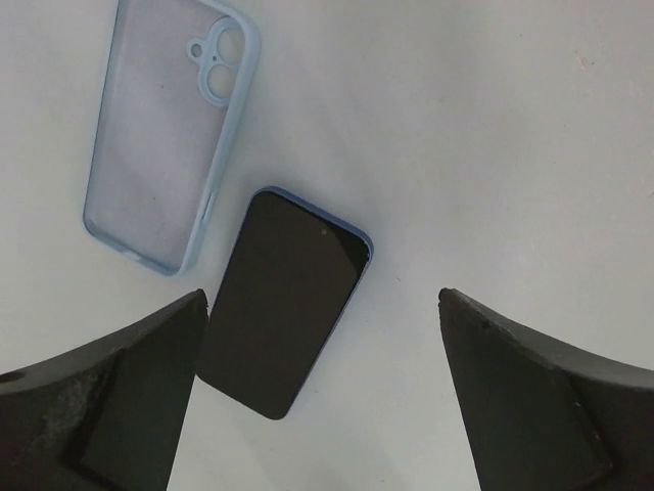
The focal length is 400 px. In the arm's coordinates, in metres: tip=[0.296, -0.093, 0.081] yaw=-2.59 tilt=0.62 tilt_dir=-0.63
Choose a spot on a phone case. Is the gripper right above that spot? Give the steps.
Phone case: at (171, 107)
Going straight down, the gripper lands at: (359, 245)
Offset right in the image ≈ -0.105 m
Offset up in the image ≈ 0.070 m
Image right, in the arm's axes = (cos(yaw), sin(yaw)) = (cos(-2.59), sin(-2.59)) = (-0.852, -0.524)
Image up, in the arm's axes = (-sin(yaw), cos(yaw)) = (0.524, -0.852)
Move = offset right · image right + offset up · image up = -0.105 · (-0.852, -0.524) + 0.070 · (0.524, -0.852) = (0.126, -0.005) m
Goal = tip + move = (0.296, -0.093) + (0.126, -0.005) = (0.422, -0.098) m
Length of the move = √(0.126² + (-0.005)²) = 0.126 m
Lined up (within 0.02 m)? 0.126 ≥ 0.02, so no
